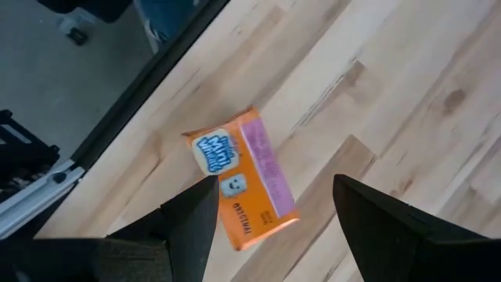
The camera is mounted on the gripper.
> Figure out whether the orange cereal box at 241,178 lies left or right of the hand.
Left.
